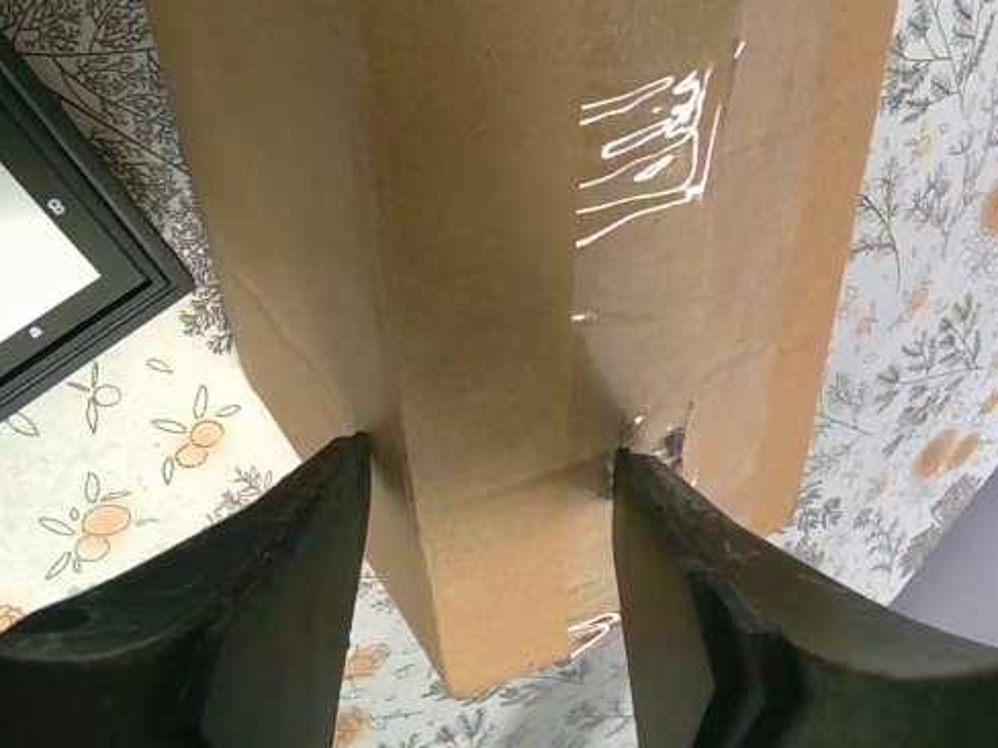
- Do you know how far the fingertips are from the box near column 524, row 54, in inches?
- The gap is 3 inches.
